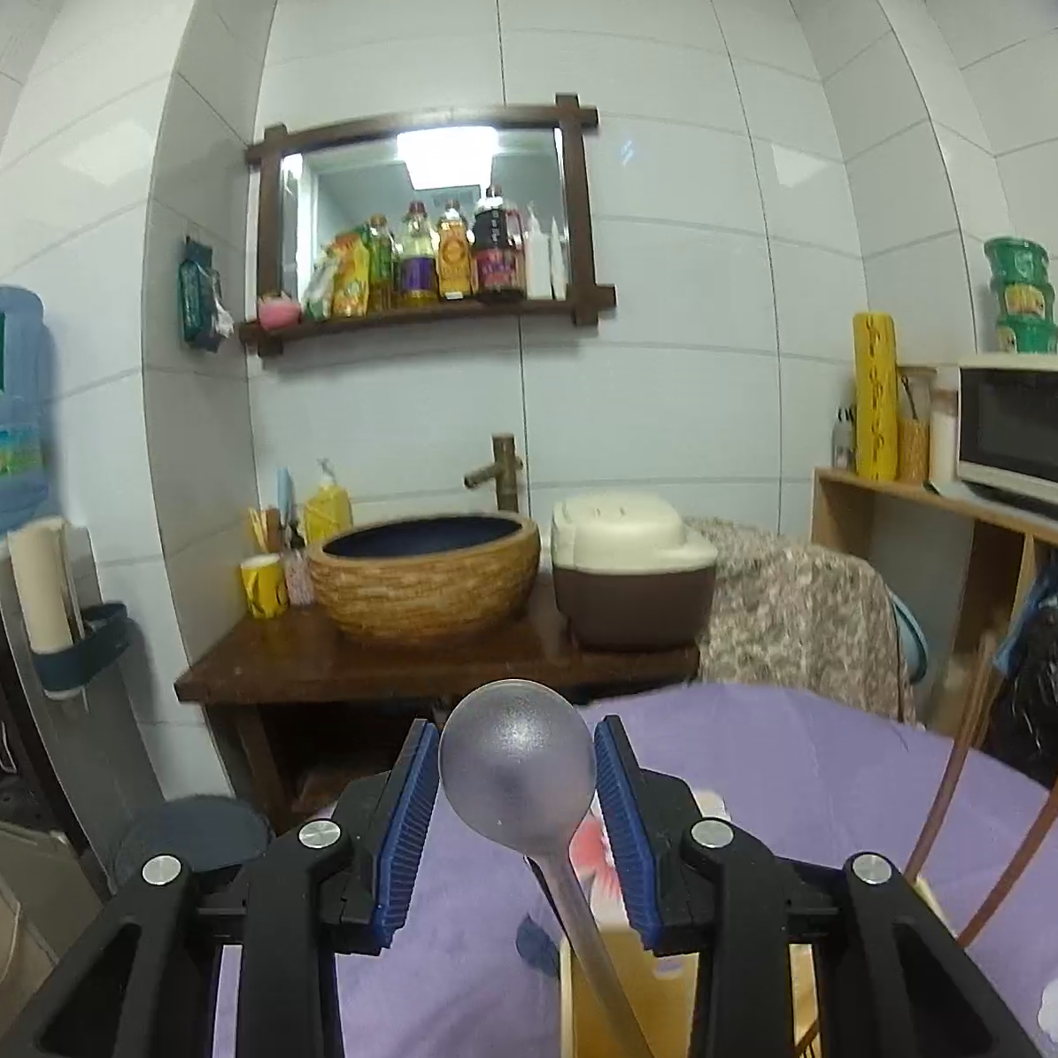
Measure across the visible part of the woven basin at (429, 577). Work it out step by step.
Physical size ≈ 33.5 cm
Edge pixels: (315, 591), (535, 569)
Apparent size = sqrt((535 - 315)^2 + (591 - 569)^2) = 221 px
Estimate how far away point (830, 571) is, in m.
0.731
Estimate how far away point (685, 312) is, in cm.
103.0
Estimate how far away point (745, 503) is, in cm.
117.0
